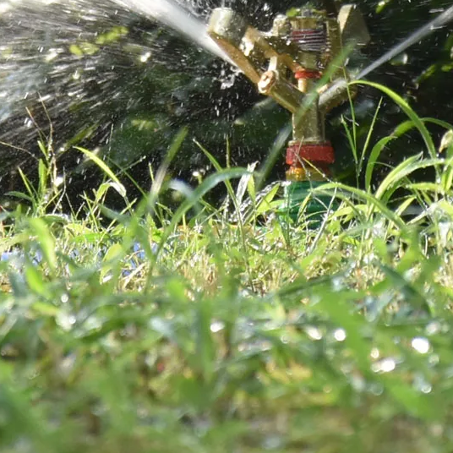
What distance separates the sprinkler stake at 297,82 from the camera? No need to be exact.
1.27 metres, roughly.

